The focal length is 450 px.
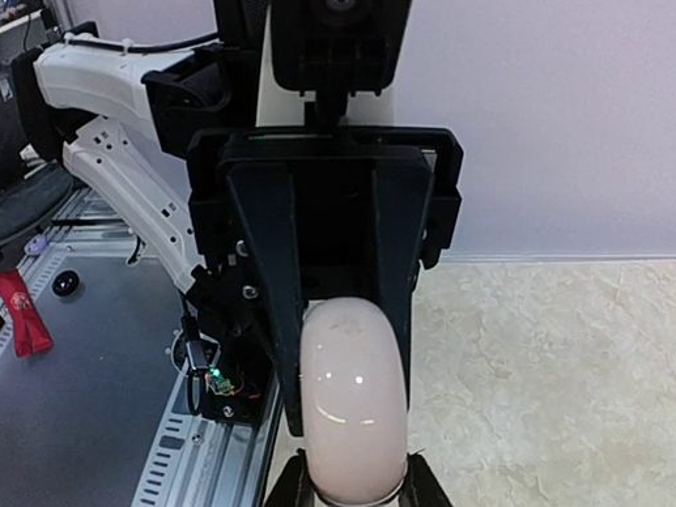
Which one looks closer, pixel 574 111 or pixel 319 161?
pixel 319 161

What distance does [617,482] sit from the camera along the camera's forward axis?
13.20 inches

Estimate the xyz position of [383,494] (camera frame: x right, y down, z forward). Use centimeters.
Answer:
(0.9, 4.8, 7.9)

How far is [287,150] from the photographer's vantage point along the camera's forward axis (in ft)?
0.468

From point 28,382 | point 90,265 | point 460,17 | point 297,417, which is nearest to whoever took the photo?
point 297,417

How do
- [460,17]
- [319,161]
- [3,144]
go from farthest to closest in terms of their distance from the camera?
[3,144]
[460,17]
[319,161]

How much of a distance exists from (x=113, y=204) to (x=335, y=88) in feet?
1.184

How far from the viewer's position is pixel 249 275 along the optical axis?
6.18 inches

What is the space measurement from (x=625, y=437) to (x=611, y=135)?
0.365m

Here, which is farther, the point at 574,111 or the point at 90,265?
the point at 90,265

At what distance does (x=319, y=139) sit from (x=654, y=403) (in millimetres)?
473

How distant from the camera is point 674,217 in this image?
0.542 meters

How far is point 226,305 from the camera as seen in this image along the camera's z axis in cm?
39.8

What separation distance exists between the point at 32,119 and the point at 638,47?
66.2cm

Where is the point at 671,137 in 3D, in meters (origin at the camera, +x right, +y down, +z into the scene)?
(0.443, -0.152, 0.464)

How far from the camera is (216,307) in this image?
0.402 meters

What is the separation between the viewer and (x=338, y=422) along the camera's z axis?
7.9cm

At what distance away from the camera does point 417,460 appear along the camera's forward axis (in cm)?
8.8

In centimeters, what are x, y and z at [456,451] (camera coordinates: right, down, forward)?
(11.5, 19.5, 39.8)

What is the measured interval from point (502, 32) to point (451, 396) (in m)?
0.401

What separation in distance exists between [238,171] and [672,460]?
0.487 meters

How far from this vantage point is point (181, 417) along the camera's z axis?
1.505ft
